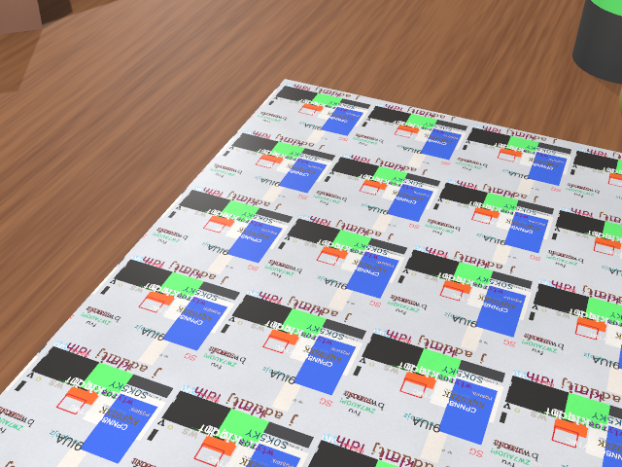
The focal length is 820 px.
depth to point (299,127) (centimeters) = 43.6
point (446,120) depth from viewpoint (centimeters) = 44.5
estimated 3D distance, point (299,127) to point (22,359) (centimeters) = 19.3
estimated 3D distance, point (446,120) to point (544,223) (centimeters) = 9.5
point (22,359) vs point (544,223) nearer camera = point (22,359)
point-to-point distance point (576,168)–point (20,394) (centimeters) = 27.9
